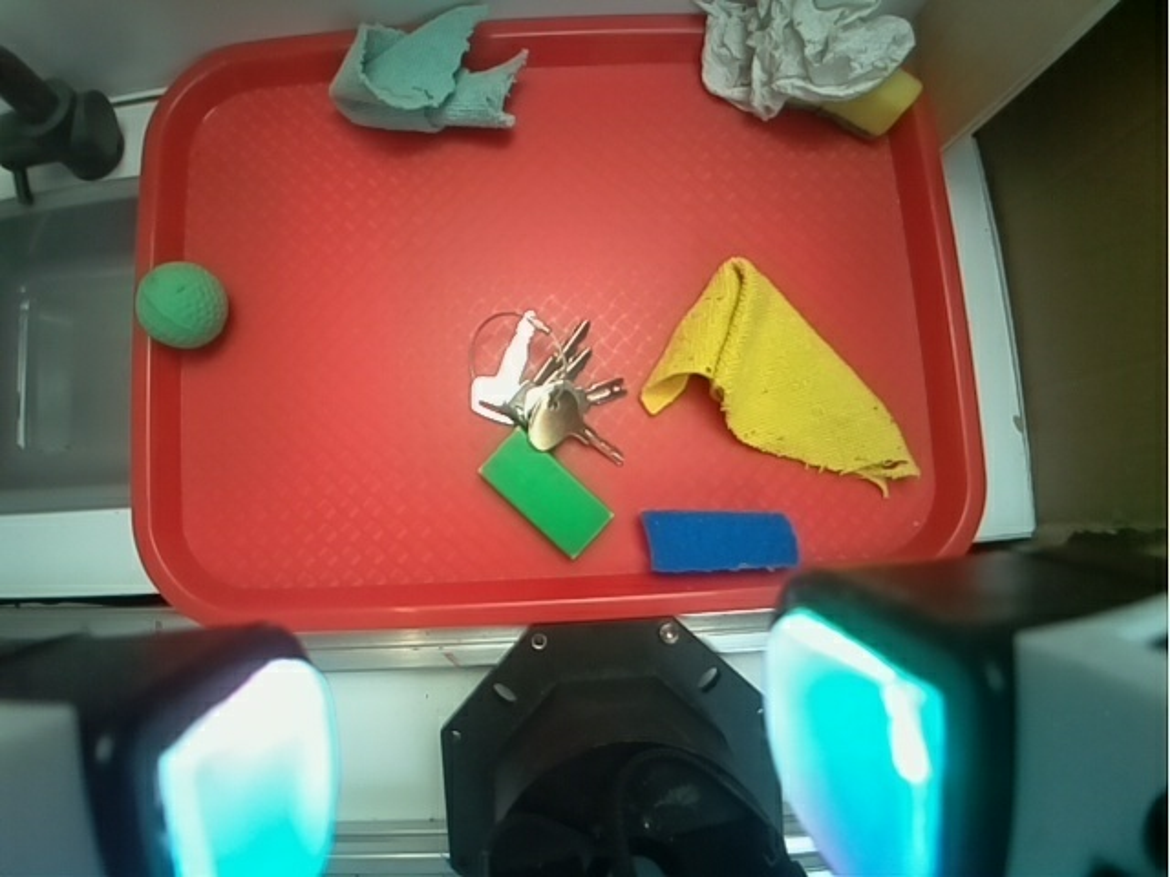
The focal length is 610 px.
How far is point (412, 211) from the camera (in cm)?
30.3
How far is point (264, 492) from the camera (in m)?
0.289
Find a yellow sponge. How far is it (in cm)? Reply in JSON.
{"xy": [876, 103], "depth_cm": 29.2}
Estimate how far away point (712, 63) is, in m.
0.309
